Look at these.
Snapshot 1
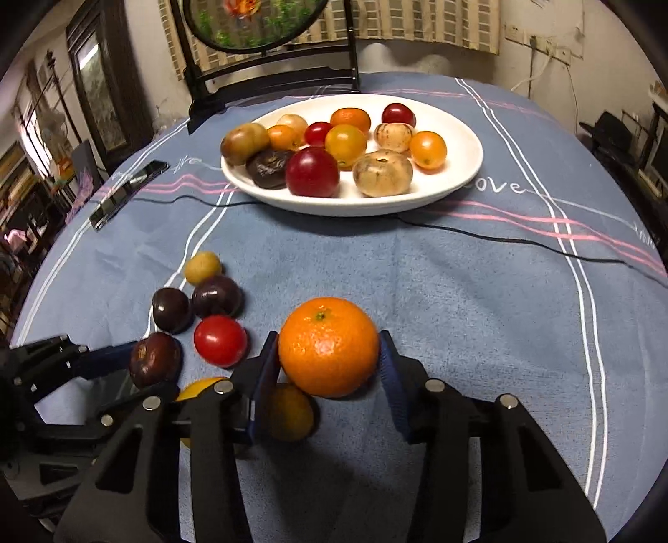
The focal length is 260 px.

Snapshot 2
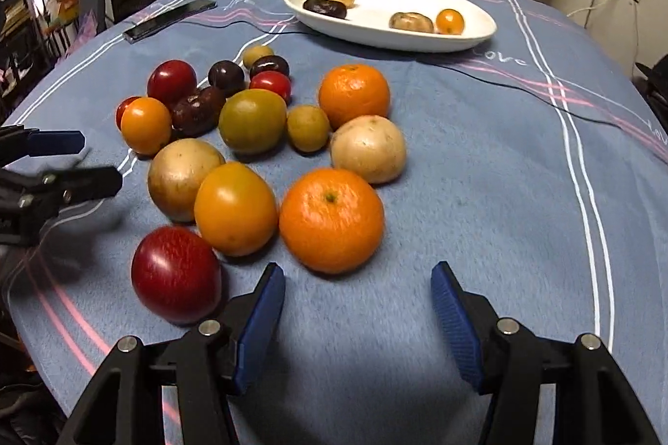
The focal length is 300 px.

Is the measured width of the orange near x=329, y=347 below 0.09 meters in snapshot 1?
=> yep
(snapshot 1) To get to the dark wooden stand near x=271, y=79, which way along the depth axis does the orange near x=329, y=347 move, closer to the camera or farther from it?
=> farther
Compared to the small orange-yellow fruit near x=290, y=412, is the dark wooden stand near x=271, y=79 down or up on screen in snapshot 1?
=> up
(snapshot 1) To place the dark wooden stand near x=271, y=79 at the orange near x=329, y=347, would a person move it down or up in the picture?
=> down
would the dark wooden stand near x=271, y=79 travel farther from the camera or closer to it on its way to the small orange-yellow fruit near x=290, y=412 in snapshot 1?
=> closer
